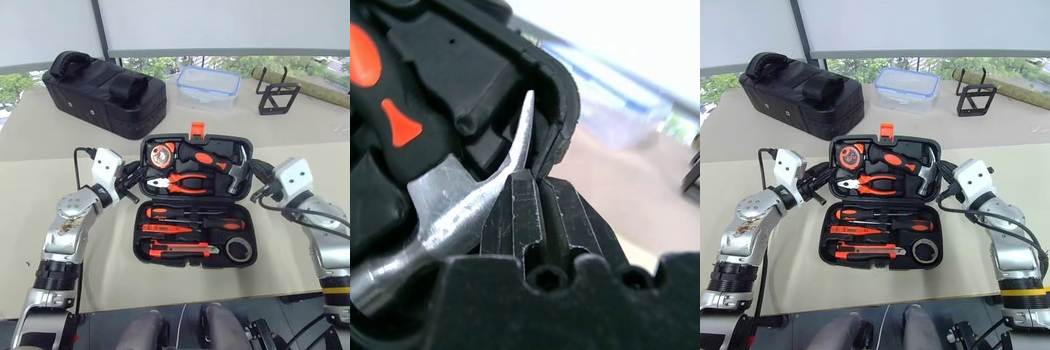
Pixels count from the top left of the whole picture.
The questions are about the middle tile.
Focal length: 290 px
From this vantage point, how far off is the hammer at (x=454, y=197)?
A) 3 cm B) 24 cm C) 6 cm D) 12 cm
D

What's the depth of point (x=658, y=161) in this frame?
A) 79 cm B) 154 cm C) 21 cm D) 40 cm
D

How much extra distance from the camera does point (x=681, y=38) have compared with point (x=467, y=147)?
A) 49 cm B) 95 cm C) 13 cm D) 26 cm
A

Point (x=569, y=188) — depth?
A) 2 cm B) 5 cm C) 9 cm
C

